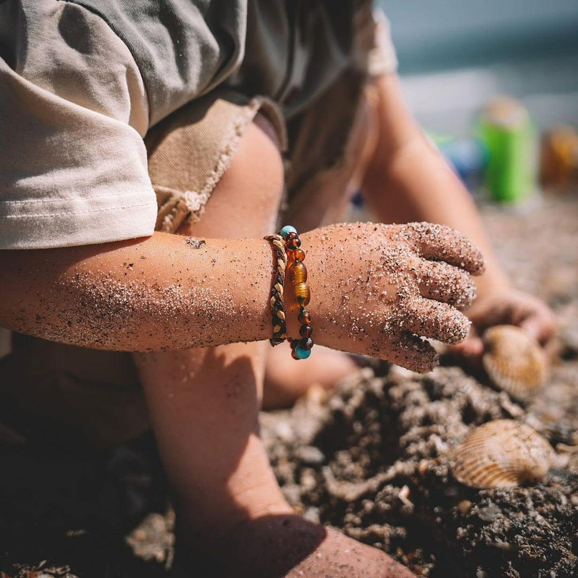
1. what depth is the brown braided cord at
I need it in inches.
roughly 12.4 inches
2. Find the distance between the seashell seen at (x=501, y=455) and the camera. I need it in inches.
roughly 13.7 inches
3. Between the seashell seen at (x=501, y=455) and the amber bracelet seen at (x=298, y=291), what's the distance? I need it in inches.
roughly 4.4 inches
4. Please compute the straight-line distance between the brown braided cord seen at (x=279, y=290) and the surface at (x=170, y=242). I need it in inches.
roughly 1.7 inches
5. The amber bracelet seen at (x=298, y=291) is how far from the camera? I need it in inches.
roughly 12.4 inches
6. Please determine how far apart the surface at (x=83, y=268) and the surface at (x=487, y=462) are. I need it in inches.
roughly 6.9 inches
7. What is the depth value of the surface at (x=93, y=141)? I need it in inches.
roughly 11.8 inches
